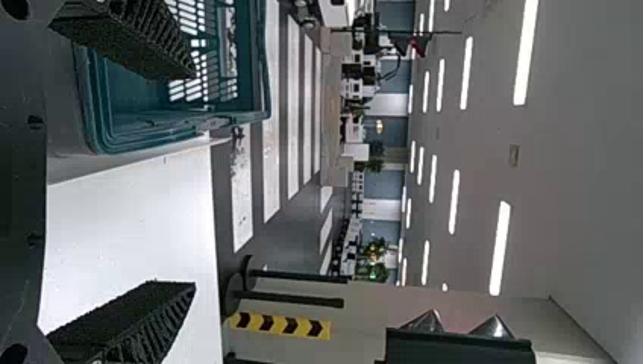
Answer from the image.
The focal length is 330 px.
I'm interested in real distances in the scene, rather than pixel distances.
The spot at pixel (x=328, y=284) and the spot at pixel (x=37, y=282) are 3.2 m apart.
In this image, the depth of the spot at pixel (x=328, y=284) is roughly 3.1 m.
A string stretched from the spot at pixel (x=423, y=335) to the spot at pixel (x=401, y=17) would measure 12.1 m.
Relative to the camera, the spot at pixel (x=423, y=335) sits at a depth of 1.7 m.
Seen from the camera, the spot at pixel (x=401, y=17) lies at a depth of 11.6 m.
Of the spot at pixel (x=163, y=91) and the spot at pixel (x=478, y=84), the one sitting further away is the spot at pixel (x=478, y=84).
